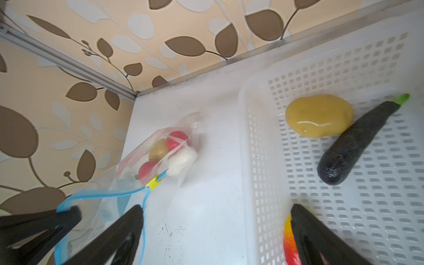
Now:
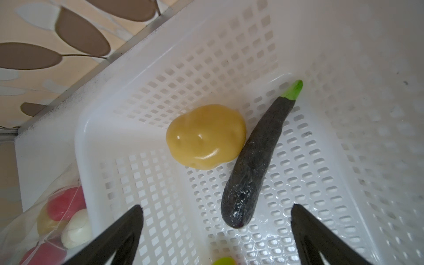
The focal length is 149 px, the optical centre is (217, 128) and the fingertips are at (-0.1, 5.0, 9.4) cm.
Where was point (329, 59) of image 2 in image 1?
out of view
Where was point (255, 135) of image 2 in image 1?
[363, 120]
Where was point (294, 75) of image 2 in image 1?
[400, 90]
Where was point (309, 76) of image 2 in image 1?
[417, 91]
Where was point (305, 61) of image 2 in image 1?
[416, 80]
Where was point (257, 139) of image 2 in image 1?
[365, 122]
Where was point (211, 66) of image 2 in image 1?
[335, 70]
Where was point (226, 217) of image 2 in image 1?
[326, 169]
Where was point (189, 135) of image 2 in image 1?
[312, 108]
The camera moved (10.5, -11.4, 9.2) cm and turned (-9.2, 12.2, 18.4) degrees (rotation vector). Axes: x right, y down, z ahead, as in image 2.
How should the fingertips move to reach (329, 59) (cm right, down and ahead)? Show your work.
In image 1: out of view, so can't triangulate
Depth: about 11.7 cm
Right of the camera: about 8.8 cm
Down from the camera: about -5.1 cm
Offset = (right, down, depth) - fingertips = (8.8, -5.1, 11.7) - (-0.1, 5.0, 9.4) = (8.9, -10.1, 2.3) cm
Between the fingers? no
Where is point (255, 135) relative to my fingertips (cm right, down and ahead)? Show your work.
In image 1: (363, 120)
Lens distortion: small
With the camera's turn undone = (363, 120) rotated by (9.2, -12.2, -18.4) degrees = (304, 63)
Disparity in y = 63 - 135 = -72 px
Pixels from centre = 63 - 128 = -65 px
Depth = (focal length * move down - pixels from centre * move ahead) / disparity = (149 * (-11.4) - (-65) * 9.2) / (-72) = (-1698.6 - (-598)) / (-72) = -1100.6 / (-72) = 15.3 cm
Right of the camera = (x - centre x) * depth / focal length = (255 - 217) * 15.3 / 149 = 3.9 cm
Down from the camera = (y - centre y) * depth / focal length = (135 - 128) * 15.3 / 149 = 0.7 cm
Offset = (right, down, depth) - fingertips = (3.9, 0.7, 15.3) - (-0.1, 5.0, 9.4) = (4.0, -4.3, 5.9) cm
Between the fingers? no
